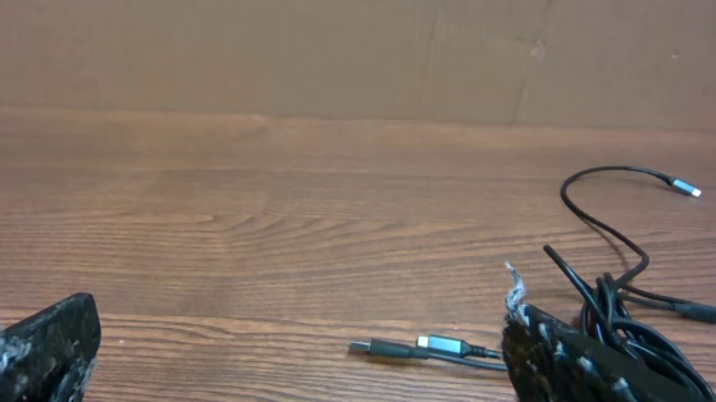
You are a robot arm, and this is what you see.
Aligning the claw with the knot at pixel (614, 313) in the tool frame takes 7.7 inches to the right and 4.9 inches down.
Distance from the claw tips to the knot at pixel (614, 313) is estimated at 10.3 inches.
